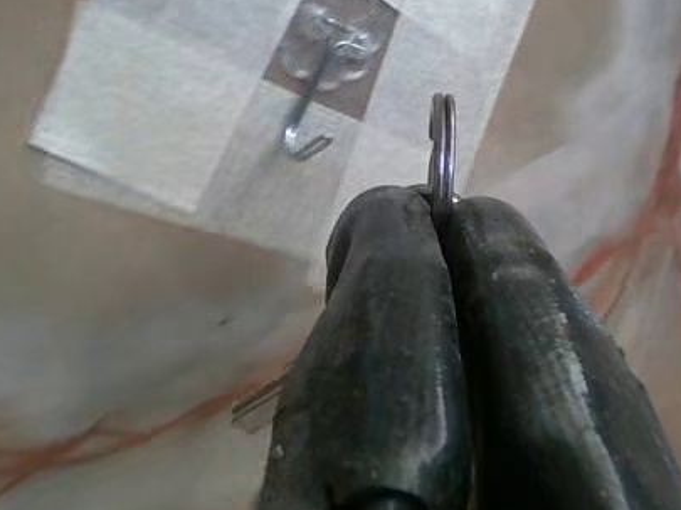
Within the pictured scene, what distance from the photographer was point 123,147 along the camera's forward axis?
4.58 inches

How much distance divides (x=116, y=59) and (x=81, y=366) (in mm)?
59

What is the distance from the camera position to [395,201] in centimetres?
9.7

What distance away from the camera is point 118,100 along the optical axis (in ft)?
0.369

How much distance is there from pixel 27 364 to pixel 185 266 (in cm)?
3.3

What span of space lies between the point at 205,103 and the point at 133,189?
0.066 feet

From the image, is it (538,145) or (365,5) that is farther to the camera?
(538,145)

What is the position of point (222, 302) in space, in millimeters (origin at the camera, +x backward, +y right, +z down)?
(-139, -24, 9)

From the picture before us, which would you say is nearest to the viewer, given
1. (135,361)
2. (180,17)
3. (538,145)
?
(180,17)

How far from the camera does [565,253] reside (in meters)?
0.181

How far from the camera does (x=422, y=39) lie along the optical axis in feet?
0.434

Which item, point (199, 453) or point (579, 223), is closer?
point (199, 453)

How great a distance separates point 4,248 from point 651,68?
0.152 m

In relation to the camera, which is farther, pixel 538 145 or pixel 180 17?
pixel 538 145

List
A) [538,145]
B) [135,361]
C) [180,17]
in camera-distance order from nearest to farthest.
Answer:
[180,17], [135,361], [538,145]

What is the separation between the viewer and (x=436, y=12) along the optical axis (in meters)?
0.131

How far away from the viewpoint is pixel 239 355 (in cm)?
14.8

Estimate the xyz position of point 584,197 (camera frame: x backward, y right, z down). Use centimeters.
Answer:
(-17.5, 6.4, -1.5)

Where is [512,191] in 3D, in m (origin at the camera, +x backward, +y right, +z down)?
(-0.162, 0.042, -0.016)

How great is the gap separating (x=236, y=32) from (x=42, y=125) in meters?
0.036

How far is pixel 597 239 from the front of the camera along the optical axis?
18.5 centimetres

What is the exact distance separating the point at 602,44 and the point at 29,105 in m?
0.124

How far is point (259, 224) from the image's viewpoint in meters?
0.135
